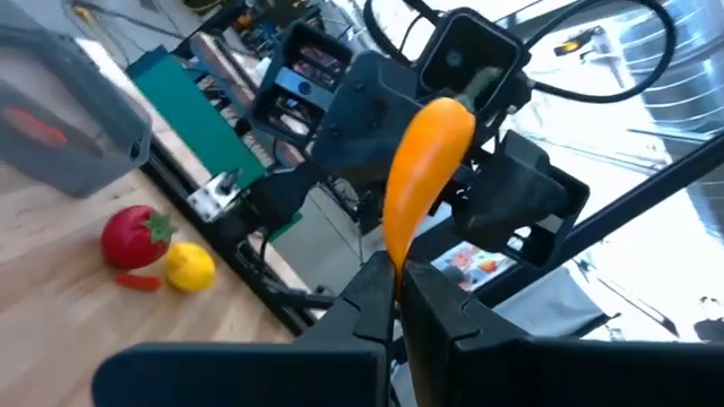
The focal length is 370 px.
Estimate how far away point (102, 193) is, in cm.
45.0
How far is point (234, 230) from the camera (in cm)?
59.0
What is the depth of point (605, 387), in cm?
3.6
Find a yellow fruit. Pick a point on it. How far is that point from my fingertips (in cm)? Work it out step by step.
Where the fingertips would meet: pixel (398, 270), depth ≈ 11.0 cm
Yellow fruit: pixel (189, 261), depth ≈ 45.4 cm
Ahead = object depth − fingertip depth = 45.4 − 11.0 = 34.4 cm
Right of the fingertips ≈ -22.8 cm
Down from the fingertips ≈ 5.0 cm
Straight-line distance = √(ahead² + right² + down²) = √(34.4² + (-22.8)² + 5.0²) = 41.6 cm
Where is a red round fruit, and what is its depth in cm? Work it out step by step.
Pixel: (139, 230)
Opposite edges: (124, 209), (148, 263)
Size in pixels = √((148 − 124)² + (263 − 209)²) = 59 px
Physical size ≈ 6.4 cm
Distance from the camera = focal length × physical size / size in pixels = 370 × 6.4 / 59 = 40.1 cm
